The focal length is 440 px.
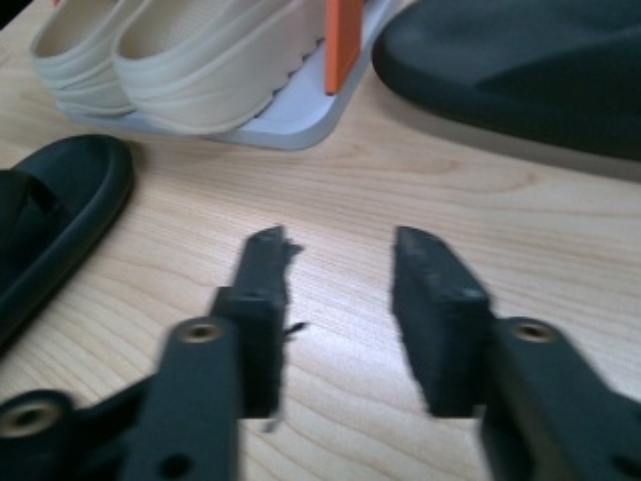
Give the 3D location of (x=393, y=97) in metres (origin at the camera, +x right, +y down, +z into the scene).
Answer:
(0.040, -0.078, 0.239)

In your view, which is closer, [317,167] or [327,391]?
[327,391]

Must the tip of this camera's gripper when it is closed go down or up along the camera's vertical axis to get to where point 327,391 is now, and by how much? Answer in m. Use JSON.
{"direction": "down", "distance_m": 0.051}

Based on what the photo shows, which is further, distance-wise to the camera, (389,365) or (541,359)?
(389,365)

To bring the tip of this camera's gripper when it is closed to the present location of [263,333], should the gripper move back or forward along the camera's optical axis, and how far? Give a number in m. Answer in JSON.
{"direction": "back", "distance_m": 0.039}

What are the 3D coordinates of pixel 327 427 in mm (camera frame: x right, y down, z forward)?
(2, 68, 159)

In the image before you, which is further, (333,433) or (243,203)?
(243,203)

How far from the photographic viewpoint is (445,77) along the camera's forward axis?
199mm

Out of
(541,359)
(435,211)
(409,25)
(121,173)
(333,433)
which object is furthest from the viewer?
(121,173)

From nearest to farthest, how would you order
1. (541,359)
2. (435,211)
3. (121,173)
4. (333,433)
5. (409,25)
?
(541,359) < (333,433) < (435,211) < (409,25) < (121,173)

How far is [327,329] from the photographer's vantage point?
17.9 centimetres

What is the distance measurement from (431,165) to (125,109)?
0.203m

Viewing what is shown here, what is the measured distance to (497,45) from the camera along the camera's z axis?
0.197m

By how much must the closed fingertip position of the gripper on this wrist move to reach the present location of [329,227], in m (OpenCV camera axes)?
(-0.001, -0.013, 0.094)

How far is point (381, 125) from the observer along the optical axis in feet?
0.759

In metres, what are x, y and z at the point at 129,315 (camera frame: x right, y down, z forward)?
(-0.095, 0.037, 0.213)

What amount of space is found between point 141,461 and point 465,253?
0.155 m

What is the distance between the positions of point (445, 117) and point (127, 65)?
0.163m

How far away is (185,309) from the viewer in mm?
205

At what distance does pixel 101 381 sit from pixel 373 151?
172 mm

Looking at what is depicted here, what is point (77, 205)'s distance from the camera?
24.1cm

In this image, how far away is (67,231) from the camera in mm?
231

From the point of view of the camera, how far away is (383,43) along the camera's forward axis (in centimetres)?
22.5

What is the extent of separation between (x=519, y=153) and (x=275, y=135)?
12.1 cm

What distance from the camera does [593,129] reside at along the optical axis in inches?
6.77

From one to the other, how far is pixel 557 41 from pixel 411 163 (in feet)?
0.261

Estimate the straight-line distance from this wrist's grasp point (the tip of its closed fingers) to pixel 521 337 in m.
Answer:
0.052
